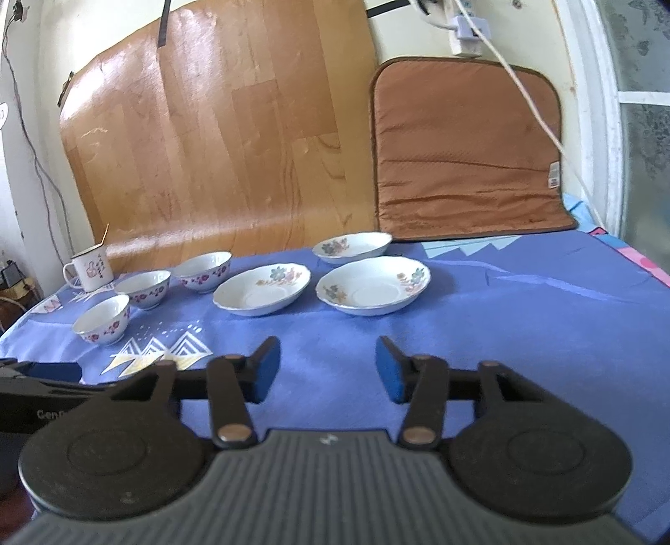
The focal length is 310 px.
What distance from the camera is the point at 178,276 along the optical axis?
1.301 feet

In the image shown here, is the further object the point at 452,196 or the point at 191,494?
the point at 452,196

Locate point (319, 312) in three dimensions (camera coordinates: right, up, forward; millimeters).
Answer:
(-7, -44, 319)

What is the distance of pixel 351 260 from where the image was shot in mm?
408

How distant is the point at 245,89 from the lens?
0.494 m

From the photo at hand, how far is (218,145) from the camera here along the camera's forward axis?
54.8cm

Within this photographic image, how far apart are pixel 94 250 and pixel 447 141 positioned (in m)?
0.736

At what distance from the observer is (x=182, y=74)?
486 mm

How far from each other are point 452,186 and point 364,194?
162mm

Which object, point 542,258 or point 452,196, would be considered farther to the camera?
point 452,196

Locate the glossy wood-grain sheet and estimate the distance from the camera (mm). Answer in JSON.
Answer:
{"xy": [234, 138], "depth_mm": 540}

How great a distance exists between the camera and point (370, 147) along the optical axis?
0.519m

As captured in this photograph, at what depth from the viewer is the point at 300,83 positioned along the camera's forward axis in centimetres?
48.1

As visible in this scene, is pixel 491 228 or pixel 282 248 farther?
pixel 282 248

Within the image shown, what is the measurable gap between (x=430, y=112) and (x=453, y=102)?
4.7 centimetres

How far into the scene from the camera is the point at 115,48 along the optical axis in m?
0.456

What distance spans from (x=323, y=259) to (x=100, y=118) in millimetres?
631

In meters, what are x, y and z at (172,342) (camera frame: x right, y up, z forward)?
(-0.168, -0.080, 0.306)
